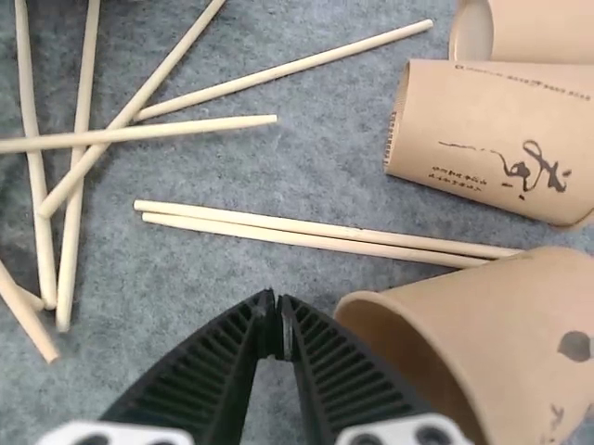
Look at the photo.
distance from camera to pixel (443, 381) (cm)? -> Roughly 16.1 centimeters from the viewpoint.
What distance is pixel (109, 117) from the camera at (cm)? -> That's 20.5 centimeters.
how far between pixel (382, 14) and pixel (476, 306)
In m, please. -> Somewhere around 0.216 meters.
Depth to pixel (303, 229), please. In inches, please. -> I'd estimate 7.5 inches.
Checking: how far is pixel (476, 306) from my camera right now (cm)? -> Approximately 12.0 centimeters.
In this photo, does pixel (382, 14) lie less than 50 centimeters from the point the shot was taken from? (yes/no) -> Yes
